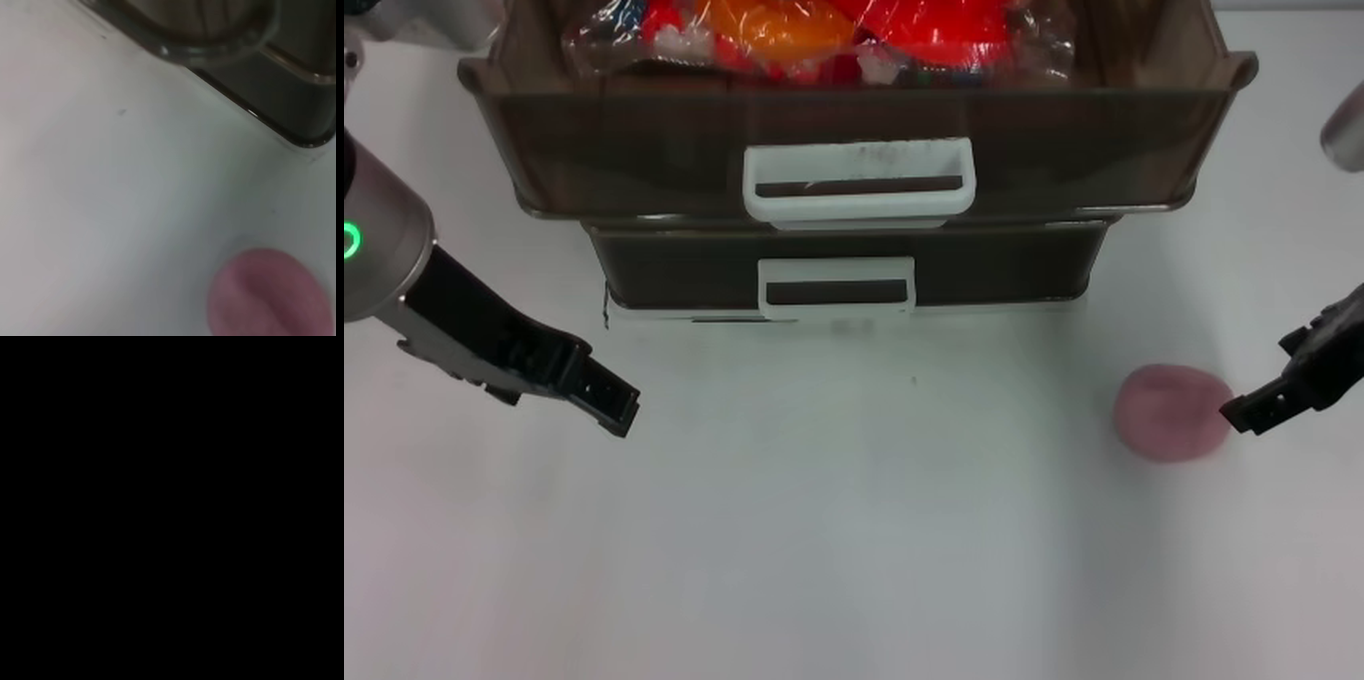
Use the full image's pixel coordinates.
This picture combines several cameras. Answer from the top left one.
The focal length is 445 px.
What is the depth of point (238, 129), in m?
0.306
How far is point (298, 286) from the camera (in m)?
0.263
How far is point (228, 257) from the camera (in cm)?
28.2
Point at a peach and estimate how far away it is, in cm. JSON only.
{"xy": [271, 300], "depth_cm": 26.1}
